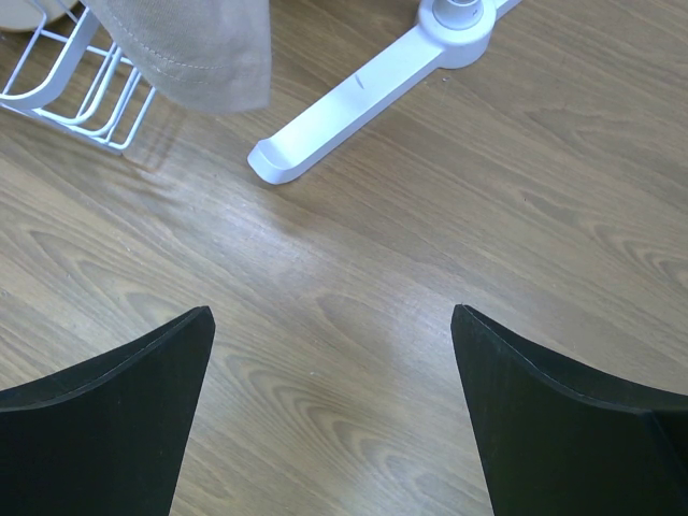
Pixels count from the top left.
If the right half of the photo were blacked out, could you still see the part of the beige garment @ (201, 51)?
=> yes
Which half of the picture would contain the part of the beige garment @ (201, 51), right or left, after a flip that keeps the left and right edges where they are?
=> left
